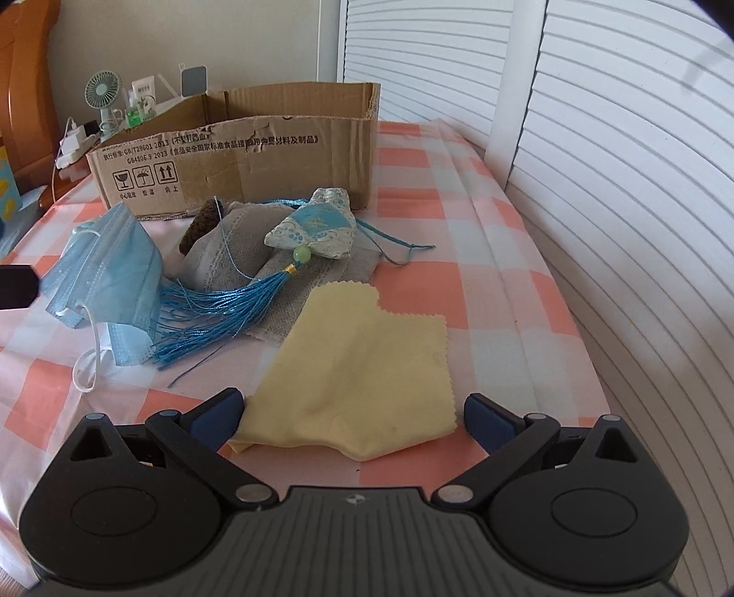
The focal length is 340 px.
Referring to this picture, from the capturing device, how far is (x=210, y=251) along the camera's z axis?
18.8 cm

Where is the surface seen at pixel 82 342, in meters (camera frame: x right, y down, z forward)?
(-0.177, 0.017, 0.169)

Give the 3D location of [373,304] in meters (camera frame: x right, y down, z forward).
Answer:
(0.009, -0.006, 0.172)

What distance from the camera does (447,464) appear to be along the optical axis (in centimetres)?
12.9

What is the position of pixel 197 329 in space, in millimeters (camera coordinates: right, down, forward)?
(-86, 7, 174)

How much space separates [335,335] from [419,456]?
63 mm

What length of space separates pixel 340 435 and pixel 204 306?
0.112 metres

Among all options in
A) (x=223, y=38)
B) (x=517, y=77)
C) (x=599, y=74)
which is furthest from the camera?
(x=223, y=38)

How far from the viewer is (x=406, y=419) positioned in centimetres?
12.7

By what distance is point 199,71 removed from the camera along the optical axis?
0.587 m

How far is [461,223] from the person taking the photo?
0.259 m

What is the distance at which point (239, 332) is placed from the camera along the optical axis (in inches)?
7.01

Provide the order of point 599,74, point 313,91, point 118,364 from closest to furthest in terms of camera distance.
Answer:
point 118,364 → point 599,74 → point 313,91

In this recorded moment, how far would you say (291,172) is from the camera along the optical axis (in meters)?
0.233

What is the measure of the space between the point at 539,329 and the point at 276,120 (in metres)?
0.219

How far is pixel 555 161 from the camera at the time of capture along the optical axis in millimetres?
293

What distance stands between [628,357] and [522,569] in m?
0.336

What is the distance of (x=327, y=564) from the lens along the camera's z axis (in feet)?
0.132

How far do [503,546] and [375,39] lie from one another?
90.2cm

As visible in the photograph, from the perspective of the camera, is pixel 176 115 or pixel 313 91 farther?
pixel 313 91

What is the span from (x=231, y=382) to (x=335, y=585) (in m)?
0.136

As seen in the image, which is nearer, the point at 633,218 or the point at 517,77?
the point at 633,218

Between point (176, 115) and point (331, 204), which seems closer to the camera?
point (331, 204)
